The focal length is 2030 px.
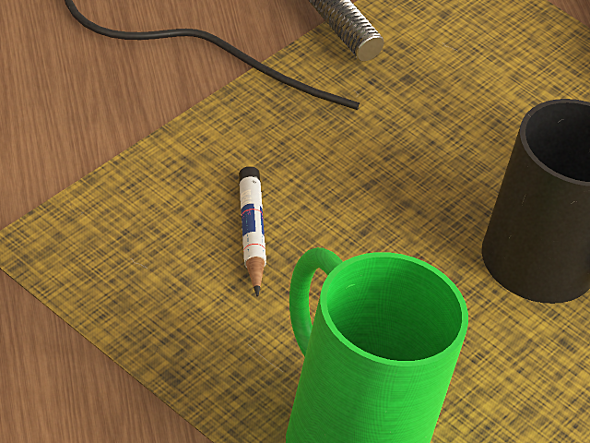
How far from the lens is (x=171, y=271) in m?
1.074

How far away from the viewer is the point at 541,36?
4.125ft

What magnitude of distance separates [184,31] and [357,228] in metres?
0.175

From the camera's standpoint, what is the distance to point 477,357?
3.496 ft

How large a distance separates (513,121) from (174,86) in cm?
20.2

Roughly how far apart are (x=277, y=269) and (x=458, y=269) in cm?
10.1

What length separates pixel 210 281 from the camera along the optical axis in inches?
42.26

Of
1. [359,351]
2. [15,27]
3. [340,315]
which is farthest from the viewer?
[15,27]

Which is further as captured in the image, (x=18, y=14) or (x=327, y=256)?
(x=18, y=14)

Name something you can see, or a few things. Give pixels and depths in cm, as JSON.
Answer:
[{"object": "mug", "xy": [380, 324], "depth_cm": 99.2}]

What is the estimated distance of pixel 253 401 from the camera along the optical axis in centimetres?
102.2

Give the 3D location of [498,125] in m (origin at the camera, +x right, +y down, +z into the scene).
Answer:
(0.120, -0.057, 1.194)

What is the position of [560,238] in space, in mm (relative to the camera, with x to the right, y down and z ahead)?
(139, 9, 1064)

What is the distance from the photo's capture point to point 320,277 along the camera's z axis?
3.569ft

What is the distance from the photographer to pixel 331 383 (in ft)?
3.074

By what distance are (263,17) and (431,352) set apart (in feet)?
1.058

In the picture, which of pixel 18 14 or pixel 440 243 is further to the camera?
pixel 18 14

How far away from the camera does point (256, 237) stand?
3.559 ft
